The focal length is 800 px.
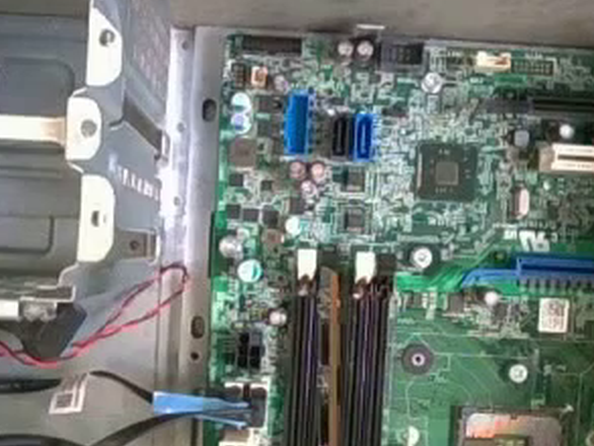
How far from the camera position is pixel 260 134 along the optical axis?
305 mm

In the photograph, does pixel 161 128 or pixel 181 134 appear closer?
pixel 161 128

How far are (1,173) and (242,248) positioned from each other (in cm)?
10.2

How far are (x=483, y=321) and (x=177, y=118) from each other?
0.467 feet

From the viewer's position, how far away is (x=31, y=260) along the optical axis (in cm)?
31.5

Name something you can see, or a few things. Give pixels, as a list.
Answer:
- ram (331, 400)

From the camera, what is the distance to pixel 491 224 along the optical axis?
0.310m

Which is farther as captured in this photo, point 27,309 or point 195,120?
point 195,120

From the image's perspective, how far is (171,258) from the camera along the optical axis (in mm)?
314

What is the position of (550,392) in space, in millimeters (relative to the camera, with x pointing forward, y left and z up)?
(309, -98, -66)

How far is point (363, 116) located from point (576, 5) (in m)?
0.081

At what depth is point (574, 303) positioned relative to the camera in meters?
0.311

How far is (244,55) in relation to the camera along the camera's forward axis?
306 mm

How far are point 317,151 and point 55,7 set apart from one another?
110 millimetres

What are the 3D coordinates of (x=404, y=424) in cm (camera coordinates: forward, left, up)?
(30.6, -4.1, -7.8)

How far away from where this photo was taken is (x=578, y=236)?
311mm

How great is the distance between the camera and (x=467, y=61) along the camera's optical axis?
31.1 cm

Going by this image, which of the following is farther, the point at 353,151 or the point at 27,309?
the point at 353,151
